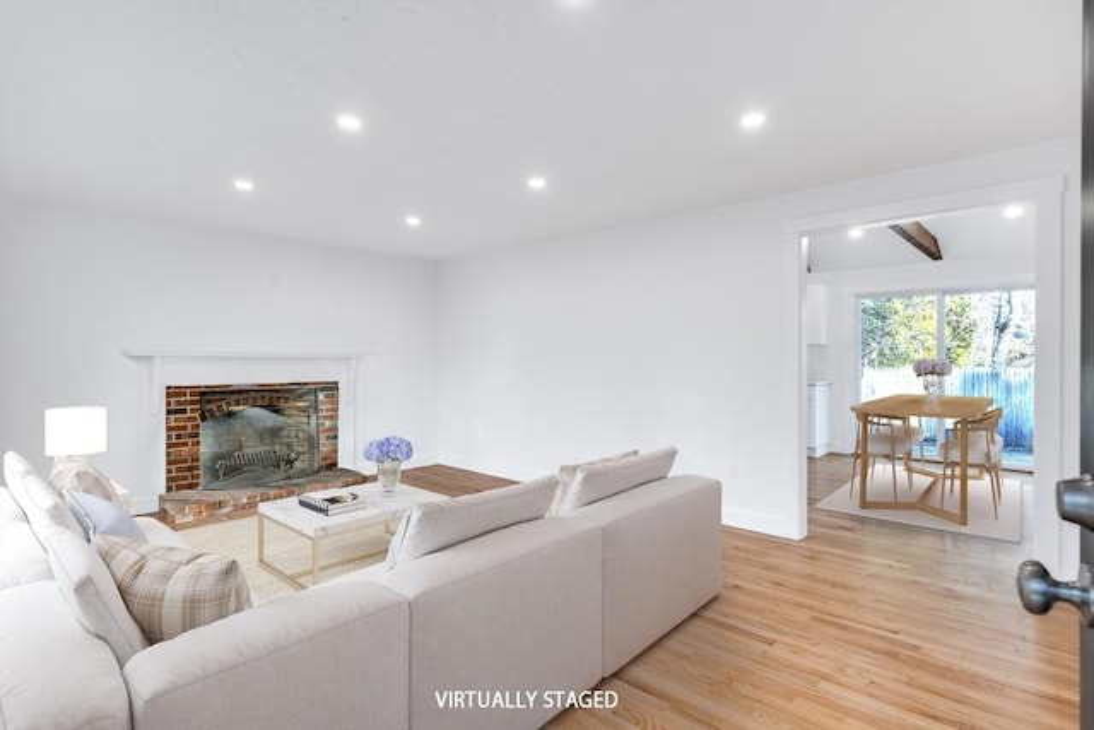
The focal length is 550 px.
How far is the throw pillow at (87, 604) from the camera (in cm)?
121.2
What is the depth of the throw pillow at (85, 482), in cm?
241.0
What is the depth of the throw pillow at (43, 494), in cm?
195.7
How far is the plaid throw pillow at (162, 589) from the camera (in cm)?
133.7
